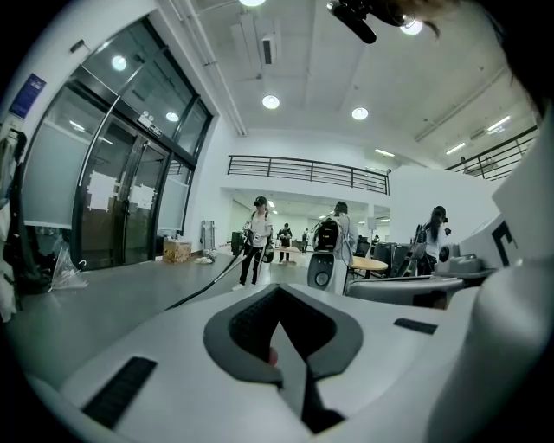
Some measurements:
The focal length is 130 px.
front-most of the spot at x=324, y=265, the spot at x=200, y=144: the spot at x=324, y=265
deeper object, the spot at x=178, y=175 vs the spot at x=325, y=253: the spot at x=178, y=175
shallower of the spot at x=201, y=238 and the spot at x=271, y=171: the spot at x=201, y=238
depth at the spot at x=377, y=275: 3.1 meters
